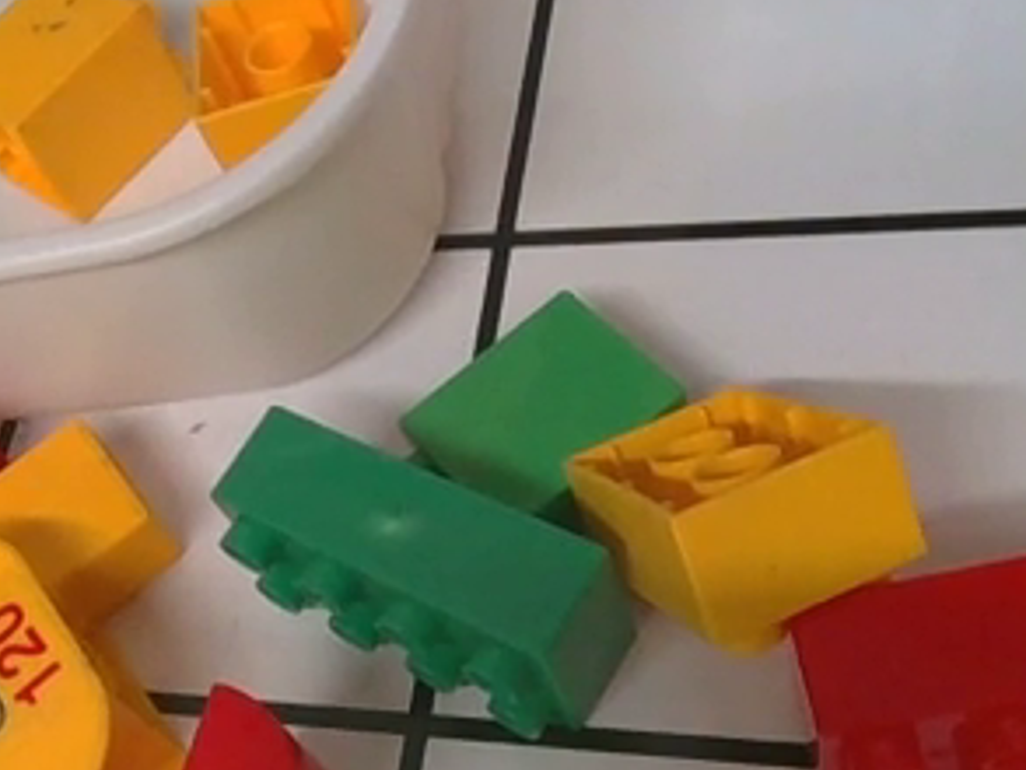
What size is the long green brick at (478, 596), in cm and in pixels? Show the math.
Real size ~ 6.9 cm
Endpoints: (232, 464), (614, 670)
Apparent size = sqrt((614 - 232)**2 + (670 - 464)**2) = 434 px
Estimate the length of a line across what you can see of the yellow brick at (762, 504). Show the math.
Real size ~ 4.1 cm
Endpoints: (628, 572), (891, 441)
Apparent size = sqrt((891 - 628)**2 + (572 - 441)**2) = 294 px
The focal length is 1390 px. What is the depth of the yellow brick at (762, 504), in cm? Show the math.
Distance = focal length * real size / apparent size = 1390 * 4.1 / 294 = 19.4 cm
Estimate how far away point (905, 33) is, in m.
0.27
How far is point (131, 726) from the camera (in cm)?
22.1
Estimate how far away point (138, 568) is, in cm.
25.2
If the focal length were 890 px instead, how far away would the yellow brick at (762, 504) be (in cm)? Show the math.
Distance = focal length * real size / apparent size = 890 * 4.1 / 294 = 12.4 cm
